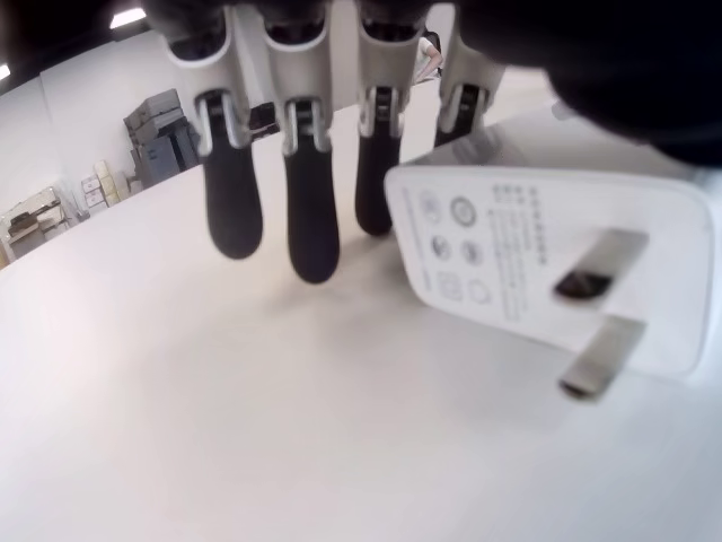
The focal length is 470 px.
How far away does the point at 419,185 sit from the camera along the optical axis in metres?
0.09

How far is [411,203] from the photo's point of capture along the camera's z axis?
9.9cm

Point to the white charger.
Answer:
[542, 264]
